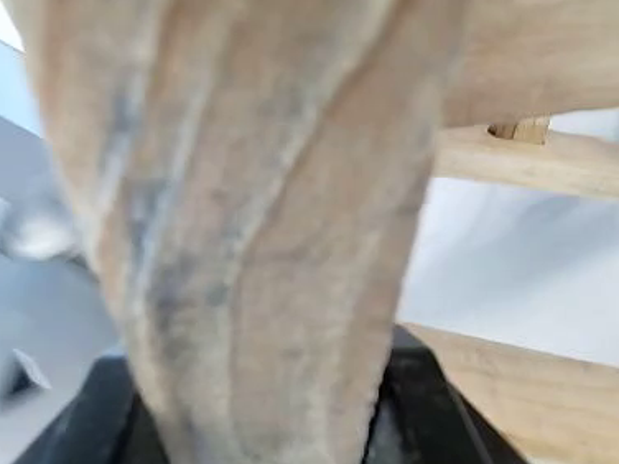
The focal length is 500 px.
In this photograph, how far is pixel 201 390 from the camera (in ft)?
0.20

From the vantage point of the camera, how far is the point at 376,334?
60 mm

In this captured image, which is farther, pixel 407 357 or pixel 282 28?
pixel 407 357

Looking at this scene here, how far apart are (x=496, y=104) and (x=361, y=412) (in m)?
0.05

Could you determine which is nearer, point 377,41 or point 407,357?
point 377,41

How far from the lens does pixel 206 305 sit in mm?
57

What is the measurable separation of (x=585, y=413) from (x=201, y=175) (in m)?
0.12

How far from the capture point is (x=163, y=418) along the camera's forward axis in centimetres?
6.4

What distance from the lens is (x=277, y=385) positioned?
62 mm

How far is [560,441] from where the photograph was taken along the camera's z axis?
114 millimetres

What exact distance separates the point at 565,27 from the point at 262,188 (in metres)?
0.05

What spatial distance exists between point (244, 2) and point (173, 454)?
0.06 metres

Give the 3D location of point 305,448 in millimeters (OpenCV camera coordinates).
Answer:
(-1, 30, 68)

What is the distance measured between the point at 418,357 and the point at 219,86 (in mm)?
45

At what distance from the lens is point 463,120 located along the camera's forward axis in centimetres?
7.4

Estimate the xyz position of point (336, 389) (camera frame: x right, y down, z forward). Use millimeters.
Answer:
(3, 20, 63)

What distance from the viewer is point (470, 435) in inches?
2.39

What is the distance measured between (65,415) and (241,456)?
0.02 meters

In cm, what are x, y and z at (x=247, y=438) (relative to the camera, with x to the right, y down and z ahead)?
(-0.8, 2.8, 6.6)

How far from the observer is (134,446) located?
0.193ft
